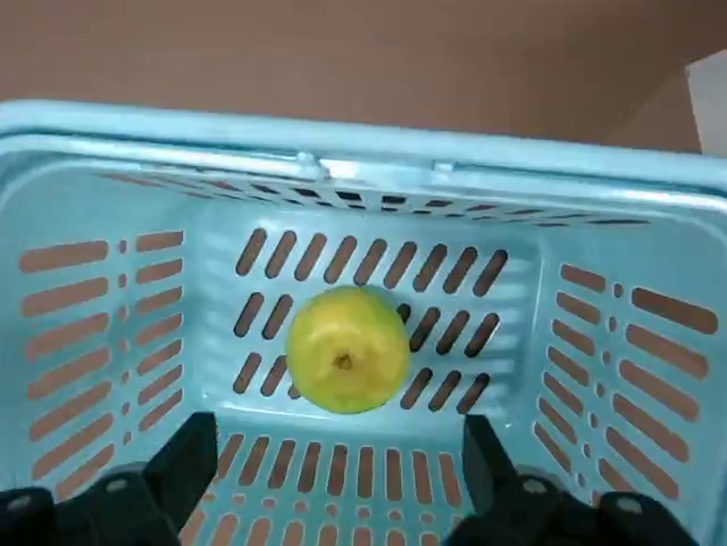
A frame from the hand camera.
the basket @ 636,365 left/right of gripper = right
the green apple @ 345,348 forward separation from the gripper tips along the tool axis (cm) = 11.1
